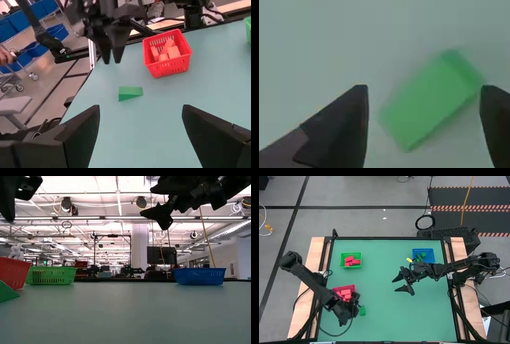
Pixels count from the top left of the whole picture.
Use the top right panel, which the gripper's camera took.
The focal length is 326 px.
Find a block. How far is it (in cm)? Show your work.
Location: (429, 98)
Edges: (388, 133), (470, 63)
Size in pixels = sqrt((470 - 388)**2 + (133 - 63)**2) = 108 px
Actual size ~ 6.7 cm
Depth = focal length * actual size / size in pixels = 326 * 6.7 / 108 = 20.2 cm
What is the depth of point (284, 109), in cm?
22.2
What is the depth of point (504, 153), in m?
0.087
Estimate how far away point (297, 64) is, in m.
0.227
